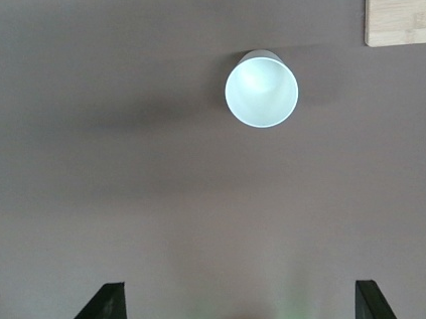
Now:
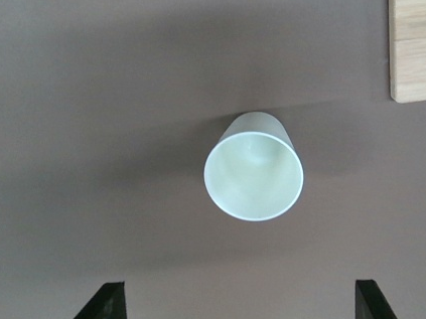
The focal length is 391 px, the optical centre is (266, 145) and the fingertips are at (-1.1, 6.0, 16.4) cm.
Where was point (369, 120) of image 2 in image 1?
[347, 60]
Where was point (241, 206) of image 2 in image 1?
[249, 117]
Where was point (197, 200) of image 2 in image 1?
[212, 122]
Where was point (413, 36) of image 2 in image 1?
out of view
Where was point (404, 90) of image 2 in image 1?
[375, 36]
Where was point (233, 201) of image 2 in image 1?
[243, 114]
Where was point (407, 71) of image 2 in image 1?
[377, 22]
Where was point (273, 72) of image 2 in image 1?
[276, 19]
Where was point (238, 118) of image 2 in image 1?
[248, 54]
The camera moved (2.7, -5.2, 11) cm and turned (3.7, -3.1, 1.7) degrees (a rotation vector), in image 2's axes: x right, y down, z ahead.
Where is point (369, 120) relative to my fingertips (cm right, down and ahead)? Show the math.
Same point in image 1: (347, 60)
Lens distortion: small
Without the rotation = (347, 60) rotated by (-3.7, 3.1, -1.7) degrees = (366, 83)
Parallax in y = 83 − 120 = -37 px
Pixels from centre = 83 − 145 = -62 px
Depth = (focal length × move down − pixels from centre × move ahead) ÷ parallax = (391 × (-5.2) − (-62) × 11) ÷ (-37) = (-2033.2 − (-682)) ÷ (-37) = -1351.2 ÷ (-37) = 36.5 cm
Right of the camera = (x − centre x) × depth ÷ focal length = (369 − 266) × 36.5 ÷ 391 = 9.6 cm
Down from the camera = (y − centre y) × depth ÷ focal length = (120 − 145) × 36.5 ÷ 391 = -2.3 cm
Offset = (right, down, depth) − fingertips = (9.6, -2.3, 36.5) − (-1.1, 6.0, 16.4) = (10.7, -8.3, 20.1) cm
Between the fingers? no
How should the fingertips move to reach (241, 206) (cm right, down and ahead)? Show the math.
Same point in image 1: (249, 117)
Lens distortion: small
Without the rotation = (249, 117) rotated by (-3.7, 3.1, -1.7) degrees = (270, 143)
Parallax in y = 143 − 206 = -63 px
Pixels from centre = 143 − 145 = -2 px
Depth = (focal length × move down − pixels from centre × move ahead) ÷ parallax = (391 × (-5.2) − (-2) × 11) ÷ (-63) = (-2033.2 − (-22)) ÷ (-63) = -2011.2 ÷ (-63) = 31.9 cm
Right of the camera = (x − centre x) × depth ÷ focal length = (241 − 266) × 31.9 ÷ 391 = -2.0 cm
Down from the camera = (y − centre y) × depth ÷ focal length = (206 − 145) × 31.9 ÷ 391 = 5.0 cm
Offset = (right, down, depth) − fingertips = (-2.0, 5.0, 31.9) − (-1.1, 6.0, 16.4) = (-0.9, -1.0, 15.5) cm
Between the fingers? no
